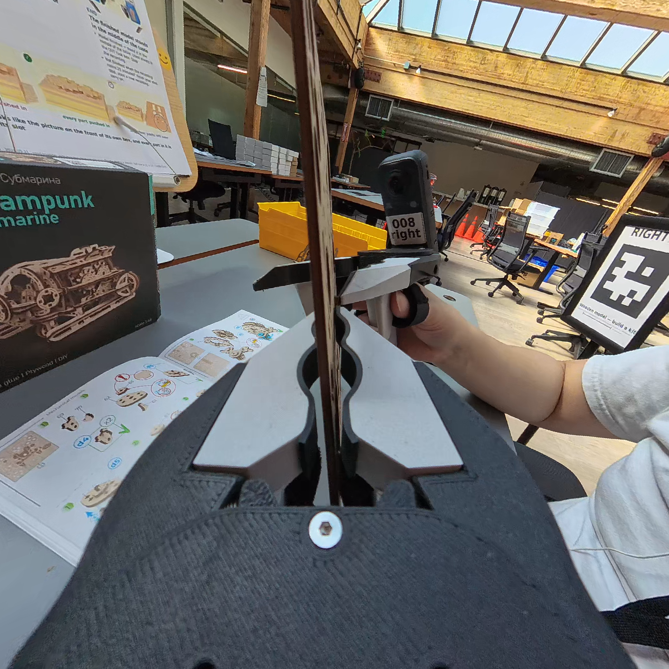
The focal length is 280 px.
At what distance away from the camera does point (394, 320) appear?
0.224 m

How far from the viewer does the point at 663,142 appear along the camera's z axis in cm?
472.7

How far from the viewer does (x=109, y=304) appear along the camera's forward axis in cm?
28.6

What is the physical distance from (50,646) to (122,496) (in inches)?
0.85

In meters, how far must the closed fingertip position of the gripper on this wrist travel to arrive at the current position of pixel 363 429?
0.089

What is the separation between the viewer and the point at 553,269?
15.809 feet

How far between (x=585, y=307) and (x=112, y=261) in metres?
1.078

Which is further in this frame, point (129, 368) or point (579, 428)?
point (579, 428)

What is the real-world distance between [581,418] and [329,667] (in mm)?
436

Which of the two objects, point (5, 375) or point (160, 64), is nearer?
point (5, 375)

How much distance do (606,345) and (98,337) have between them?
1.045 m

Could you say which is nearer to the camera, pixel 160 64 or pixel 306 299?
pixel 306 299

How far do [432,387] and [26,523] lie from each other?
246 mm

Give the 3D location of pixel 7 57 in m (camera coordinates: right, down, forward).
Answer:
(-0.327, -0.277, 0.280)

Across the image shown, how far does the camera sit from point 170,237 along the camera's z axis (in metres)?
0.612

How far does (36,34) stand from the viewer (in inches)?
11.75

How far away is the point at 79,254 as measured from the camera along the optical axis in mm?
242

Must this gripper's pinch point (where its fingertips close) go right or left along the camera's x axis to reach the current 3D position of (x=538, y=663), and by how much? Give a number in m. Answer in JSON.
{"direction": "right", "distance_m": 0.028}

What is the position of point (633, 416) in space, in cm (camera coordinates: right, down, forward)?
(31.2, 8.6, 29.3)

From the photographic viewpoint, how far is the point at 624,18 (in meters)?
2.838

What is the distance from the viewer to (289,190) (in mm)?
3934

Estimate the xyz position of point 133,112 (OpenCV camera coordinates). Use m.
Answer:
(-0.283, -0.314, 0.397)

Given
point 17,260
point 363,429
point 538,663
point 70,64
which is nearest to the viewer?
point 538,663

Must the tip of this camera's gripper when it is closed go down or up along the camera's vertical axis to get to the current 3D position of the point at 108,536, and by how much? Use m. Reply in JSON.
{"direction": "down", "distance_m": 0.053}

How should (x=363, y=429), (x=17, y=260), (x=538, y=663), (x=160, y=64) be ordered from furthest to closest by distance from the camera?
(x=160, y=64) → (x=17, y=260) → (x=363, y=429) → (x=538, y=663)

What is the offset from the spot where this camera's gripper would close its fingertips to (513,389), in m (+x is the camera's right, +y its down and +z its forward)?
(0.226, 0.083, 0.200)

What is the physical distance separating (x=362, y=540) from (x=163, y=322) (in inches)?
15.13
